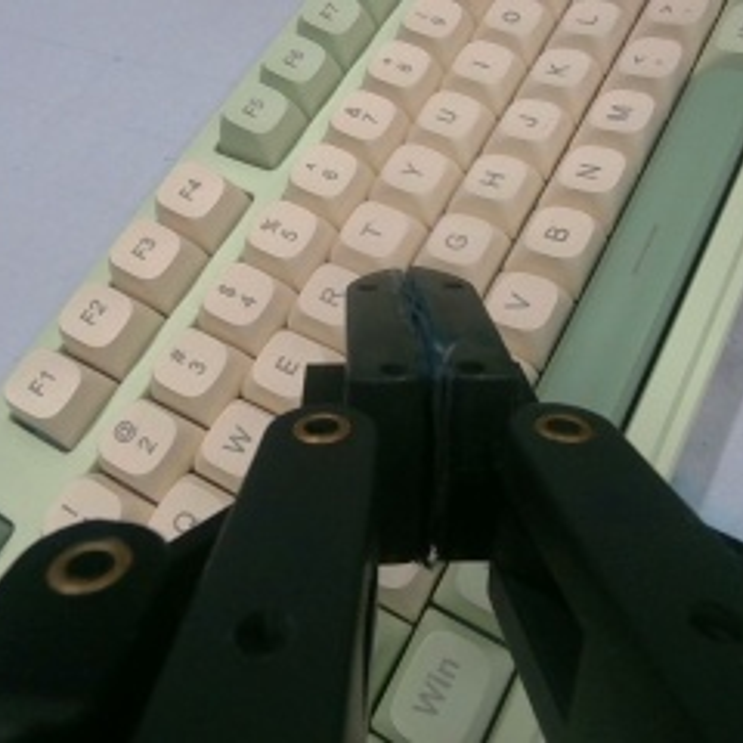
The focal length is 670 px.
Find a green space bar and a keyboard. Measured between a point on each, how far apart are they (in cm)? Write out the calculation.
Green space bar: pixel (611, 335), depth ≈ 13.3 cm
Keyboard: pixel (534, 147), depth ≈ 15.7 cm
Offset across the image ≈ 4.7 cm
Depth offset = 15.7 - 13.3 = 2.4 cm
Straight-line distance = √(offset across the image² + depth offset²) = √(4.7² + 2.4²) = 5.3 cm
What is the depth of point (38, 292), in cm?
21.2
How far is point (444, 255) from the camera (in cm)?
14.7
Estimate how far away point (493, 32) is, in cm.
17.5
